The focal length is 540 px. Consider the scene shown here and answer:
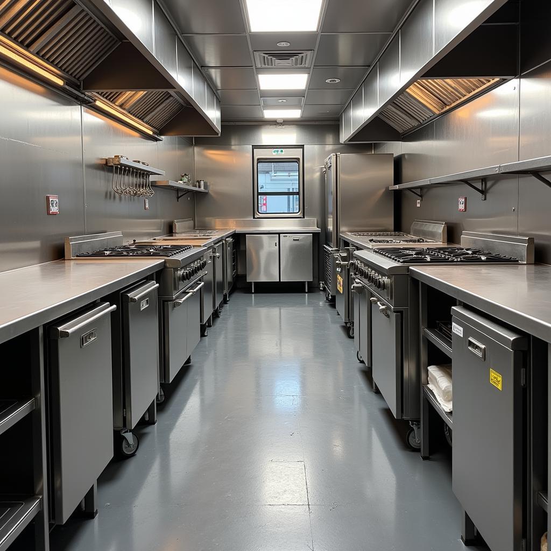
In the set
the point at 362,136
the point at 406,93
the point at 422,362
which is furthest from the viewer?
the point at 362,136

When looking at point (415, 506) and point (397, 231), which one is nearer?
point (415, 506)

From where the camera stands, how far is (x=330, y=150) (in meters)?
8.30

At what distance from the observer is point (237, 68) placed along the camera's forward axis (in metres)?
5.04

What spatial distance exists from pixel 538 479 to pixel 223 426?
1.85m

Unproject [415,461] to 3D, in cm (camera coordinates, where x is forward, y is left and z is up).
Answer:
(247, -64, -86)

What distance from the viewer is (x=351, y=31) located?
4.02 metres

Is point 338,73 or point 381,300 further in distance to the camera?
point 338,73

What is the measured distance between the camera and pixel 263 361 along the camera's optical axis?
416cm

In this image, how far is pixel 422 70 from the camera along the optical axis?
304 cm

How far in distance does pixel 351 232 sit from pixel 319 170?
2.34 m

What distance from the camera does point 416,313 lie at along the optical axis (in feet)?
8.44

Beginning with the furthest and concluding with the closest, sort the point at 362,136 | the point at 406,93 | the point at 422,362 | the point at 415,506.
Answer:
1. the point at 362,136
2. the point at 406,93
3. the point at 422,362
4. the point at 415,506

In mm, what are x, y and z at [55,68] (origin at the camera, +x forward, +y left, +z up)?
(2953, 1210, 1136)

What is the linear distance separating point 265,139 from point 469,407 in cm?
711

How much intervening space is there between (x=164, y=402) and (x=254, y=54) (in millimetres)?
3033

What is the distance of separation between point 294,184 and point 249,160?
2.82 ft

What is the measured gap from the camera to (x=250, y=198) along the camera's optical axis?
837 centimetres

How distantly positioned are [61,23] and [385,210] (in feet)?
14.3

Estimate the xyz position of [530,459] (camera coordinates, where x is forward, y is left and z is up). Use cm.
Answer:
(133, -63, -45)

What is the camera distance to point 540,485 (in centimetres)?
132

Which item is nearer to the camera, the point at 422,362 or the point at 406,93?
the point at 422,362

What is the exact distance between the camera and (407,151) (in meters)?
5.86
